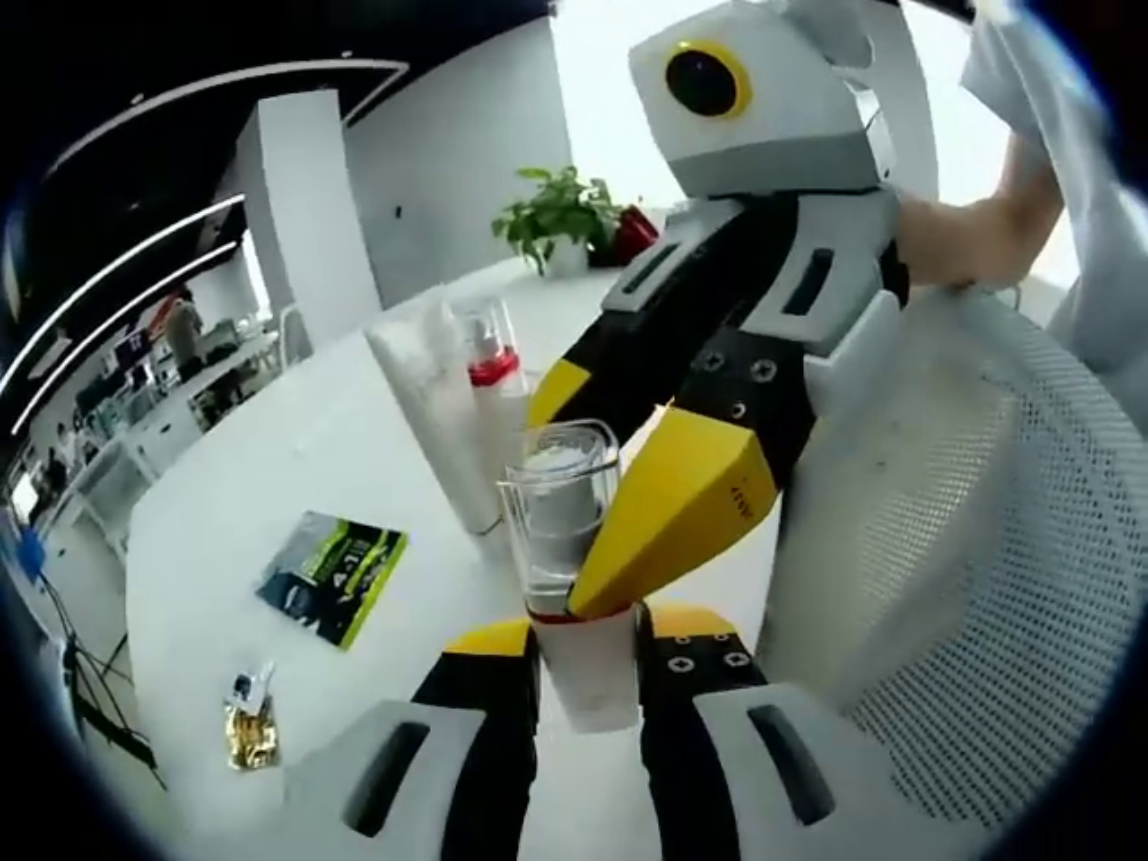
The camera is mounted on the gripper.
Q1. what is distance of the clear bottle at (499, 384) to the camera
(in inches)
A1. 9.1 inches.

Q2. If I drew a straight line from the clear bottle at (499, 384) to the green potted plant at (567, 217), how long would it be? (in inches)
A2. 34.9 inches.

